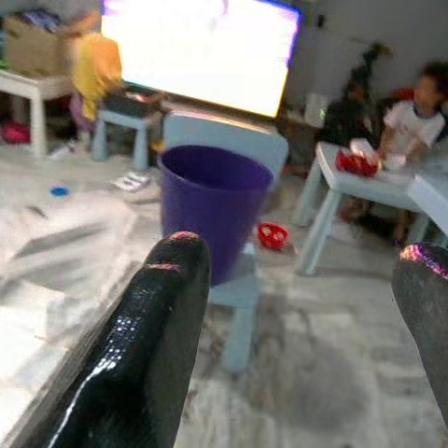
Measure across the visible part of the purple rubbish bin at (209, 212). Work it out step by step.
Real size ≈ 22.3 cm
Edges: (163, 192), (251, 230)
Apparent size = √((251 − 163)² + (230 − 192)²) = 96 px
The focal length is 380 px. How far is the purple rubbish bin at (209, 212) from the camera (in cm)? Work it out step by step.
Depth = focal length × real size / apparent size = 380 × 22.3 / 96 = 88.3 cm
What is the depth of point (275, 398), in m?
1.070
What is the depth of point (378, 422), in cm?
108.5
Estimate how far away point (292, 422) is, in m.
1.016
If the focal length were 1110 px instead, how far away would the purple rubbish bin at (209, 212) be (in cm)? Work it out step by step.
Depth = focal length × real size / apparent size = 1110 × 22.3 / 96 = 257.8 cm
